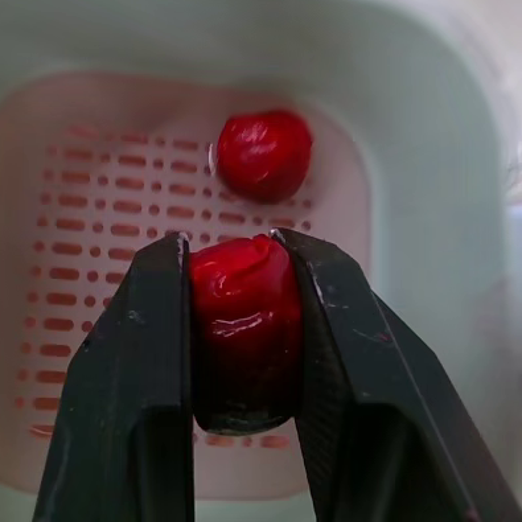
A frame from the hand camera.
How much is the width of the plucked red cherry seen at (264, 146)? Approx. 3.1 centimetres
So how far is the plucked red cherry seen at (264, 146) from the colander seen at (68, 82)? Approx. 7.3 centimetres
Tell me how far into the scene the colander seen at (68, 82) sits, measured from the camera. Approx. 18.4 centimetres
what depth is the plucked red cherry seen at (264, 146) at Approx. 17.0 centimetres
